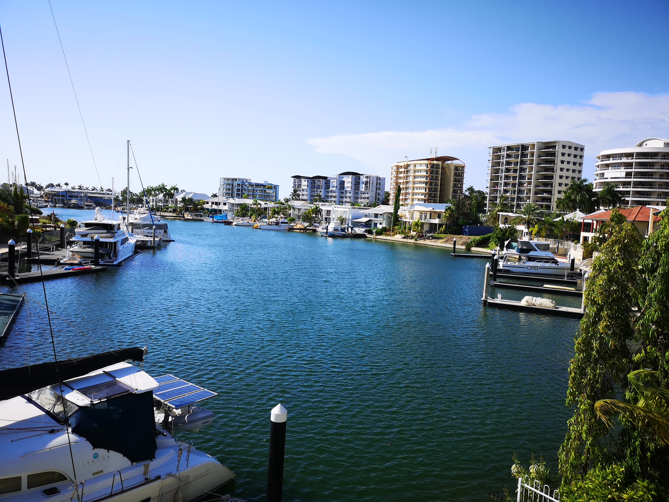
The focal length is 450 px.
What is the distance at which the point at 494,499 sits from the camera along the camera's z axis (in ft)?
40.8

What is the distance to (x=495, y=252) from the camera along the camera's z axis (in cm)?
5916

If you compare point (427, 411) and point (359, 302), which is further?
point (359, 302)

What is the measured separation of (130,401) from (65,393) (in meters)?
1.57

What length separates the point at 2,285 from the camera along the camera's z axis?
34062 mm

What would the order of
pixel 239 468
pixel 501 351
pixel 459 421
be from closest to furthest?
pixel 239 468 → pixel 459 421 → pixel 501 351

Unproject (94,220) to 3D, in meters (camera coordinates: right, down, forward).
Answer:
(-30.46, -3.87, 57.38)

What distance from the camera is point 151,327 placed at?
26.7 metres

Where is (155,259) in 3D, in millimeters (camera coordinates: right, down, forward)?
(-23154, 1152, 58594)

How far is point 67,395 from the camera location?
10.7 meters

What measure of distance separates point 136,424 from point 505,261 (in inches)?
2230

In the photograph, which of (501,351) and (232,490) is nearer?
(232,490)

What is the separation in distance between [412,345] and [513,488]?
13.5 metres

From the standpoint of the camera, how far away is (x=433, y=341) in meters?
27.6

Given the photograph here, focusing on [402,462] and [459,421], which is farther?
[459,421]

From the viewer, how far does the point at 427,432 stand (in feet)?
53.4

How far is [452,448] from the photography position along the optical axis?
15.2 meters

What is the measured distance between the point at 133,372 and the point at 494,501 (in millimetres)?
10372

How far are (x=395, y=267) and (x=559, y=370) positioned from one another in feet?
134

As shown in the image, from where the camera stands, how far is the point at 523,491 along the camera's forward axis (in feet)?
34.9

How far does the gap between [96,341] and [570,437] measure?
22.2 metres

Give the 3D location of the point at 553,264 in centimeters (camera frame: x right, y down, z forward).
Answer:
(2779, 166, 5734)

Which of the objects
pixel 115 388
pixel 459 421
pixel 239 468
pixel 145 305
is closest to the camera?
pixel 115 388
